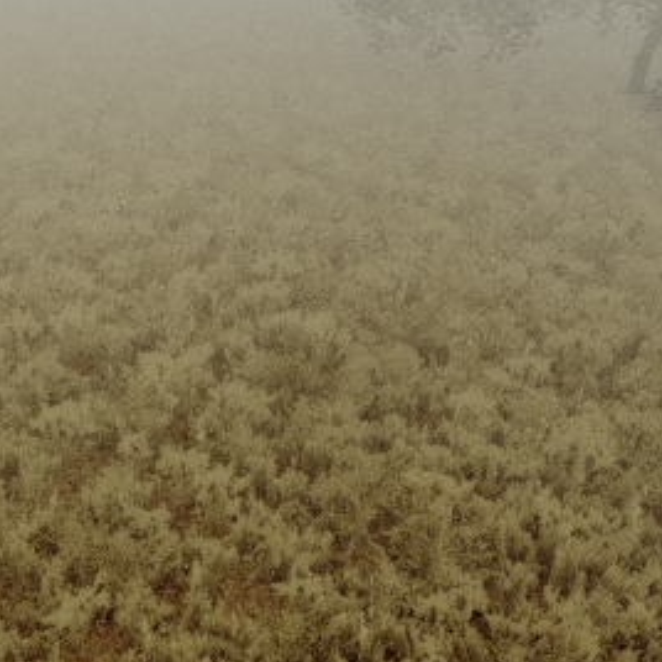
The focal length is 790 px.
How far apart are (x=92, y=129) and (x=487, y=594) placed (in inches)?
475

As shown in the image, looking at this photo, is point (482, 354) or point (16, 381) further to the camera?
point (482, 354)

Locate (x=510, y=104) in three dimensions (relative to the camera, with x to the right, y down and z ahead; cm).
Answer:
(456, -612, 2233)

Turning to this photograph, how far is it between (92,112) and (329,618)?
14.6m

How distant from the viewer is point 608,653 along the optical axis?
6.59m

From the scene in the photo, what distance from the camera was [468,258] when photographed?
1213cm

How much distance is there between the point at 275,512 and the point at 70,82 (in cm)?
1594

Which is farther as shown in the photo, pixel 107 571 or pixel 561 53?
pixel 561 53

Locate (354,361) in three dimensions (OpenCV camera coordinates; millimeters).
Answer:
(183, 308, 8868)

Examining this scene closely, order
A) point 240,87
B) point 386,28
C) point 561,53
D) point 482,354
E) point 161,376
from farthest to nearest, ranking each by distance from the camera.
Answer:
1. point 561,53
2. point 386,28
3. point 240,87
4. point 482,354
5. point 161,376

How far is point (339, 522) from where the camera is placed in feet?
22.6

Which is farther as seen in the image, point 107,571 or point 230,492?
point 230,492

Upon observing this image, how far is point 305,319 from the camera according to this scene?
30.7 feet

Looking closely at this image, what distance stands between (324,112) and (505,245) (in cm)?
765

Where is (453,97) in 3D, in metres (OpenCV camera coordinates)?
(3.07, -6.28, 21.91)

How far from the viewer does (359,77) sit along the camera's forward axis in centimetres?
2442

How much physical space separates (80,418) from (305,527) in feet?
7.20

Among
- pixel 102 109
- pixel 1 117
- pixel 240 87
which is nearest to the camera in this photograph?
pixel 1 117

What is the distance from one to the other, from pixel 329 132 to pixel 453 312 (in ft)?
28.8

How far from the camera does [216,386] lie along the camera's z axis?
8649 mm

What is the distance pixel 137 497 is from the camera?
658cm

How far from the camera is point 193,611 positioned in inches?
238

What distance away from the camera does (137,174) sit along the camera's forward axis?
14295mm
